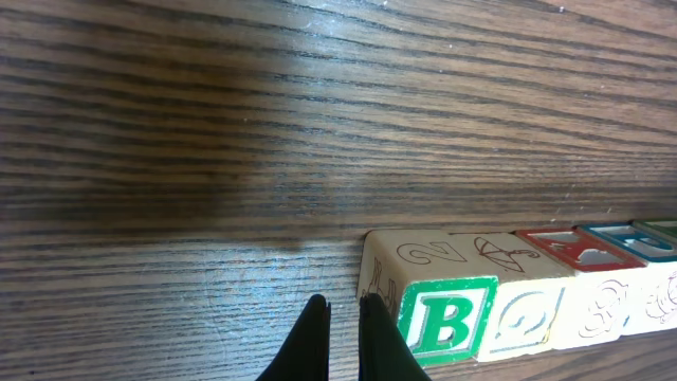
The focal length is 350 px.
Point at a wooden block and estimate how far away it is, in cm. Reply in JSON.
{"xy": [436, 270], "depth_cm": 9.4}
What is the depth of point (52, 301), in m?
0.096
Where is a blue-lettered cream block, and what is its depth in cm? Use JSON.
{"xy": [652, 316], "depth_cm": 12.2}
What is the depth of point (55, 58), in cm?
7.8
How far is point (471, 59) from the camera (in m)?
0.103
